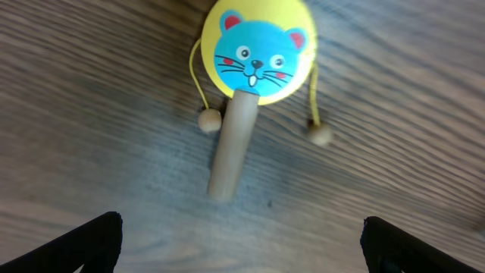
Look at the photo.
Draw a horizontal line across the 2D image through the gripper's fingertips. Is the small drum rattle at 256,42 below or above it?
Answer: above
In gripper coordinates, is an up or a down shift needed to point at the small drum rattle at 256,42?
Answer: up
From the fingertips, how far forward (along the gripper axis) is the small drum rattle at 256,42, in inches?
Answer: 1.6 inches
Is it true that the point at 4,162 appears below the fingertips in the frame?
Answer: no
